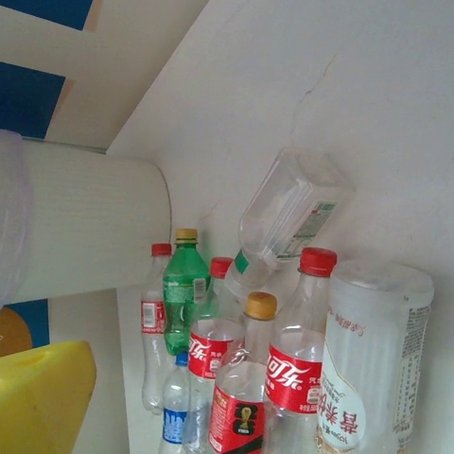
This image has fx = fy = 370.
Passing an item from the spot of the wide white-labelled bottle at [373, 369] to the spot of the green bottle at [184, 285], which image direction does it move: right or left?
left
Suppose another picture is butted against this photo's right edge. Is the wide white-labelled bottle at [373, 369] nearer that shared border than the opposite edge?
yes
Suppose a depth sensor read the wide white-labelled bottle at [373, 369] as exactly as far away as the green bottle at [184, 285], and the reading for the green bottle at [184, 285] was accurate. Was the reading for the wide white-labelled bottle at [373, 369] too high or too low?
too high
